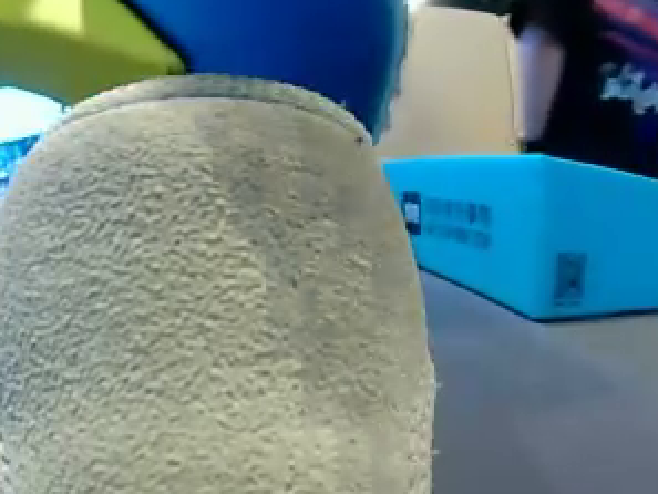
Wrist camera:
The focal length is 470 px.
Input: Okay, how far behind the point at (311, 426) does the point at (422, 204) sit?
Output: About 53.3 cm further away.
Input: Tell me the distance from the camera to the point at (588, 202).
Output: It's 38.1 cm away.
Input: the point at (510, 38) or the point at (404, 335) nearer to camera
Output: It looks like the point at (404, 335) is nearer.
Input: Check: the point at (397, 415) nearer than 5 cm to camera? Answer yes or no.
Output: No
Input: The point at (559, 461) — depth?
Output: 17.8 cm from the camera.
